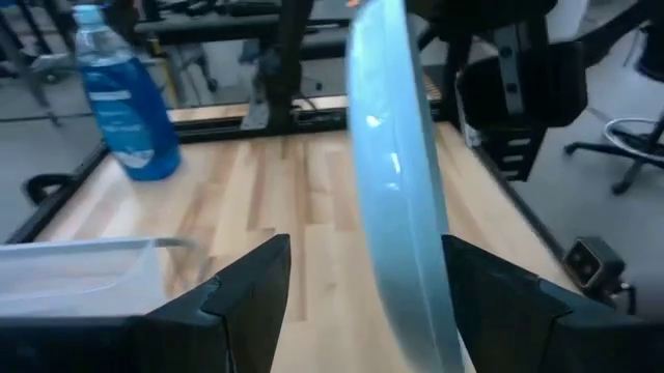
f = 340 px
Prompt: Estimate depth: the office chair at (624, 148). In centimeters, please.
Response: 185.0 centimeters

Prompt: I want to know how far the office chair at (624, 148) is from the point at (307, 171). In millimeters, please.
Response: 2083 millimeters

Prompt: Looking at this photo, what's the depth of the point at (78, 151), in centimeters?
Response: 239.5 centimeters

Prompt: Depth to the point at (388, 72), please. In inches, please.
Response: 3.5 inches

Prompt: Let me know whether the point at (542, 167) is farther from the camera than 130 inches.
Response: nope

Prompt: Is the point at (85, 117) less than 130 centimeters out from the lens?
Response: nope

